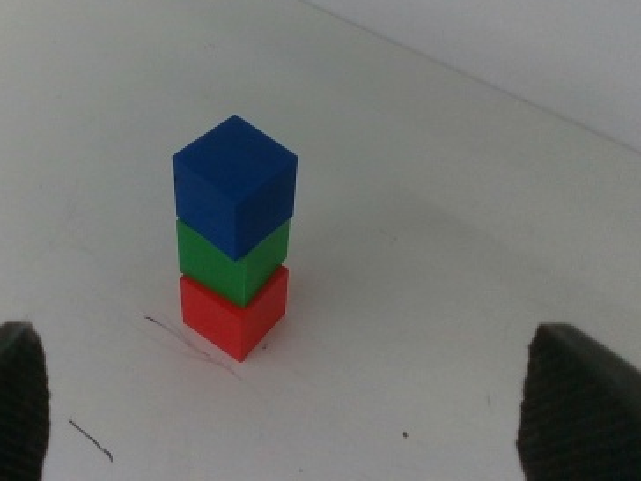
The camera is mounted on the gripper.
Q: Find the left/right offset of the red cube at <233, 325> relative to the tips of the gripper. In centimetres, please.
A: left: 1.4 cm
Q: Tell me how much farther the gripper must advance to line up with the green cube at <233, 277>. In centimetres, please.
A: 30.8 cm
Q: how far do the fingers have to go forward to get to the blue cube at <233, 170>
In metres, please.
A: 0.297 m
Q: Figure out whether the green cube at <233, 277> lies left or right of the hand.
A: left
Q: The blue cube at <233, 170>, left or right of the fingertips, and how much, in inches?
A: left: 0.5 in
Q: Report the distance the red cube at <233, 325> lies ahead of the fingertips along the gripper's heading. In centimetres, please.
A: 32.6 cm
